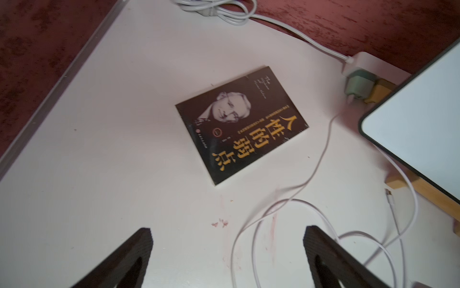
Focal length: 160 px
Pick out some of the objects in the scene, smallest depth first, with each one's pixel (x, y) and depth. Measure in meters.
- black book: [231, 125]; 0.286 m
- white charging cable: [390, 198]; 0.311 m
- white power strip: [365, 61]; 0.337 m
- yellow charger plug: [382, 87]; 0.339 m
- green charger plug: [360, 83]; 0.342 m

